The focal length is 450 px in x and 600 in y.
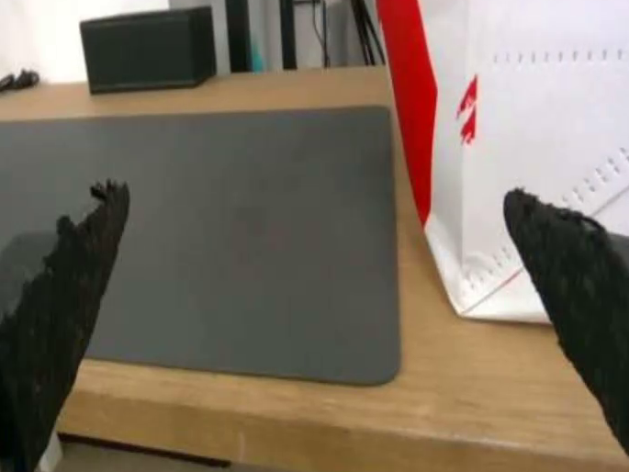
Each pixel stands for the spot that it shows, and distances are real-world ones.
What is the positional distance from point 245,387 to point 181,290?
3.16 inches

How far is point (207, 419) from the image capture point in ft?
0.662

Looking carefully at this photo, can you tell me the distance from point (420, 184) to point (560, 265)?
151 mm

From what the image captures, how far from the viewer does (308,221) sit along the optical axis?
325mm

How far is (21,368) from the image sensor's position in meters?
0.074

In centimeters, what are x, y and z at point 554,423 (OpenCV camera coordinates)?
(9.4, 5.6, 18.8)

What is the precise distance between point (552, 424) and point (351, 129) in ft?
1.112

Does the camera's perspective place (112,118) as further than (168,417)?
Yes

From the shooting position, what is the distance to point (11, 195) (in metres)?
0.404

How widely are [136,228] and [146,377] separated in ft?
0.470

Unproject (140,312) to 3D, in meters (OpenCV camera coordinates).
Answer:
(-0.100, 0.033, 0.251)

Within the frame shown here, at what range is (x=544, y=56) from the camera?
18.9cm

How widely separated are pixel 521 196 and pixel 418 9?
0.129m

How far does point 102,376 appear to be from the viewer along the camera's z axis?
0.703 ft

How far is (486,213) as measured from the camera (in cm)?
21.4

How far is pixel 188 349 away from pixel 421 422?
0.113m

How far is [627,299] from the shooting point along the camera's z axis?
86 millimetres

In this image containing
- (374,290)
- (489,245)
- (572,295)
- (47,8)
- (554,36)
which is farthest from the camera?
(47,8)

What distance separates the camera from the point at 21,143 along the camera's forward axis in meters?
0.531

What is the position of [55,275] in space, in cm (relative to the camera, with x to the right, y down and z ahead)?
(-5.2, 0.6, 8.5)

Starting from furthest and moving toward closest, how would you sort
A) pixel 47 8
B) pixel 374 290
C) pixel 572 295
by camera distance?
pixel 47 8, pixel 374 290, pixel 572 295

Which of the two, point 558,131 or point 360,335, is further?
point 360,335

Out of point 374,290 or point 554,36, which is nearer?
point 554,36
